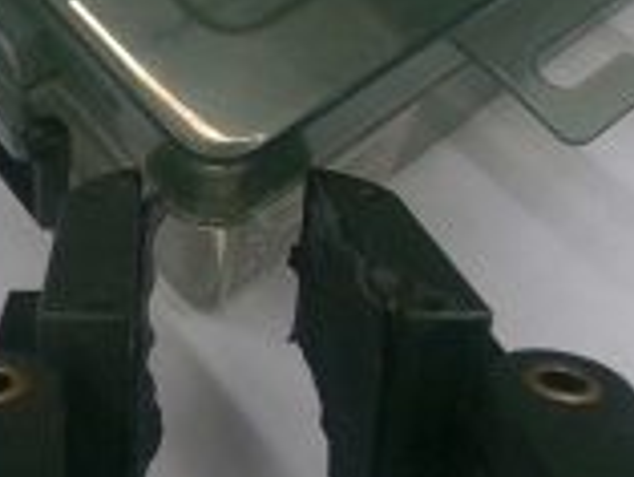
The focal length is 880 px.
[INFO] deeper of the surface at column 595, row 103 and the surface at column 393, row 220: the surface at column 595, row 103
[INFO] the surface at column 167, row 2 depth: 10.2 cm
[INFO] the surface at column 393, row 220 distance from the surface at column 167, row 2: 3.9 cm
